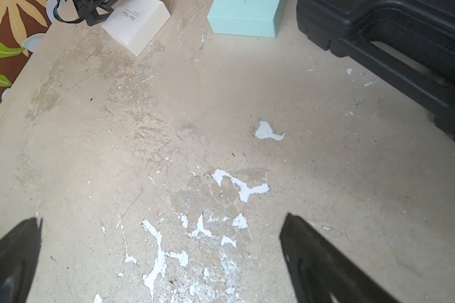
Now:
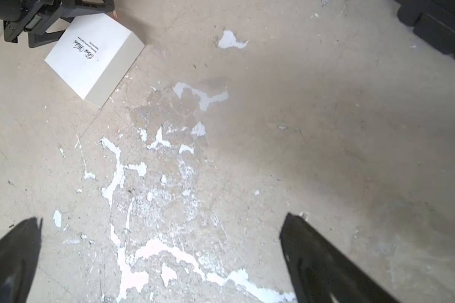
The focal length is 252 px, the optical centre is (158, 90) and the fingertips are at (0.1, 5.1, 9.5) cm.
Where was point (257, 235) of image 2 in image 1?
out of view
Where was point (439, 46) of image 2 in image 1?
out of view
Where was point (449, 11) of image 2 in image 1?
out of view
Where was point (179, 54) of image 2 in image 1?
[217, 141]
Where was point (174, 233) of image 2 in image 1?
out of view
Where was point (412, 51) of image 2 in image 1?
out of view
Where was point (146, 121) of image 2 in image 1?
[187, 207]
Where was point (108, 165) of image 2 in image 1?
[149, 250]
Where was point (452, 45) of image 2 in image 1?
out of view
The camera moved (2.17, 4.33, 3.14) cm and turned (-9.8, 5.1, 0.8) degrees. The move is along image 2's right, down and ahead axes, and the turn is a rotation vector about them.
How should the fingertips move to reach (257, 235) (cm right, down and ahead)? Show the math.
In image 1: out of view, so can't triangulate
Depth by eye ≈ 21.5 cm
Right of the camera ≈ 8.5 cm
Down from the camera ≈ 11.6 cm
From the fingertips = (right, down, depth) - fingertips = (8.5, 11.6, 21.5) - (0.1, 5.1, 9.5) = (8.4, 6.5, 12.0) cm
If I closed now, would that point be between the fingertips? no
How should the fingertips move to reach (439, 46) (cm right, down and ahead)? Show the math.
In image 1: out of view, so can't triangulate
Depth by eye ≈ 19.6 cm
Right of the camera ≈ 22.0 cm
Down from the camera ≈ -3.2 cm
From the fingertips = (right, down, depth) - fingertips = (22.0, -3.2, 19.6) - (0.1, 5.1, 9.5) = (21.9, -8.3, 10.1) cm
If I closed now, would that point be between the fingertips? no
